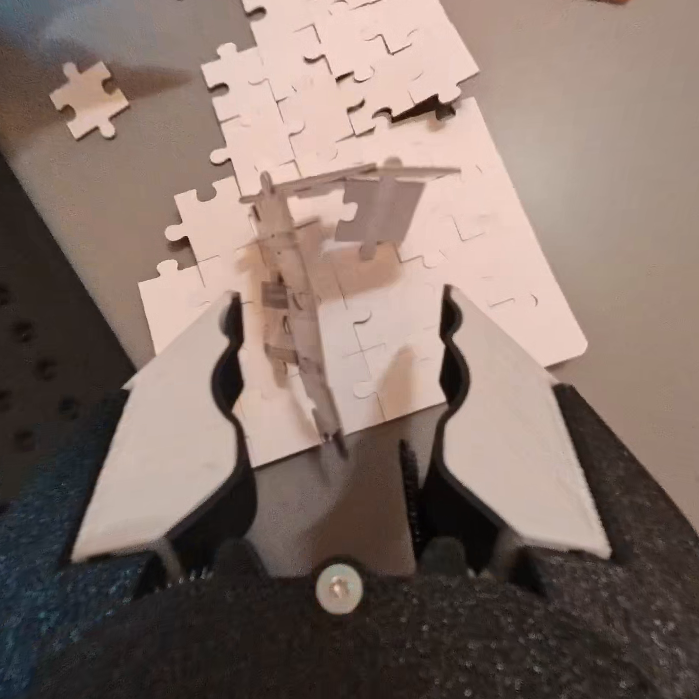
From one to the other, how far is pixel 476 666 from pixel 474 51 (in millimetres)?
245

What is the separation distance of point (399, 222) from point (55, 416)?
176 millimetres

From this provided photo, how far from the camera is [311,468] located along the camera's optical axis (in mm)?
190

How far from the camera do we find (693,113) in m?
0.19

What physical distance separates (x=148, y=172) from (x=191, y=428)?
18.2cm

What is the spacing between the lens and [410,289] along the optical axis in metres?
0.19

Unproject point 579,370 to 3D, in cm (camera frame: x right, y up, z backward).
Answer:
(10.5, -0.9, -18.5)

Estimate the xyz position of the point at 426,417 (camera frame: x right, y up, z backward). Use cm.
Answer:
(3.6, -3.1, -18.8)

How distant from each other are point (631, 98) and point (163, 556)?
0.26 m

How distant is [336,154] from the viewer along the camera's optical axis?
19.9 cm

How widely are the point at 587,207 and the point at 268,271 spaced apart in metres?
0.16

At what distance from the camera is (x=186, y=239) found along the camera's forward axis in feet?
0.66

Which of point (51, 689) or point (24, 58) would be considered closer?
point (51, 689)

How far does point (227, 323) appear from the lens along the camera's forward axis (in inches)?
4.55

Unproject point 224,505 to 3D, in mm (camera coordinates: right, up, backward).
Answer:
(-22, -27, -70)

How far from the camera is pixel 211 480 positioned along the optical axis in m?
0.07

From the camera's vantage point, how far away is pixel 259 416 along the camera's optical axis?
192 mm

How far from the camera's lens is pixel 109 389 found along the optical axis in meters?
0.18

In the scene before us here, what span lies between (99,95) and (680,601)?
0.952ft
